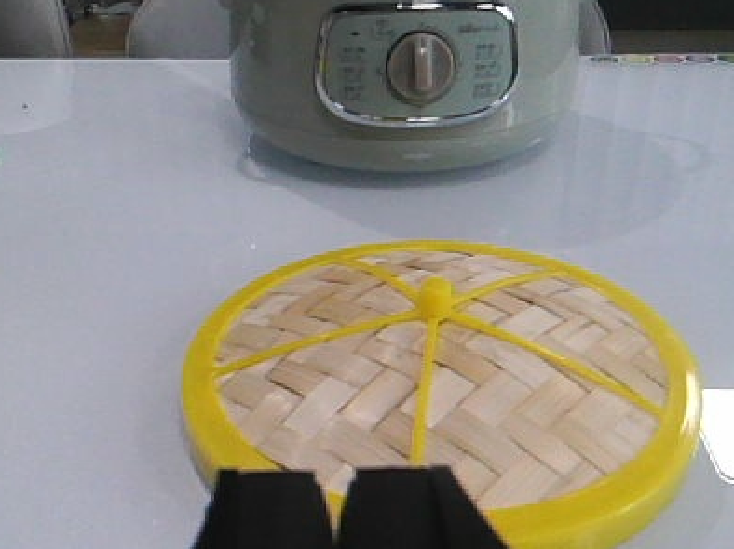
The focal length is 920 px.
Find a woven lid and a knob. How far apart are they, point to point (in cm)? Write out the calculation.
Woven lid: at (507, 367), depth: about 36.6 cm
Knob: at (420, 67), depth: about 54.0 cm
Difference across the image: about 16.2 cm
Depth difference = 54.0 - 36.6 = 17.4 cm
Total distance = sqrt(difference across the image^2 + depth difference^2) = sqrt(16.2^2 + 17.4^2) = 23.8 cm
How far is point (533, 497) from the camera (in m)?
0.321
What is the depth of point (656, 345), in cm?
40.0
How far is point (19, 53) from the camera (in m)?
0.933
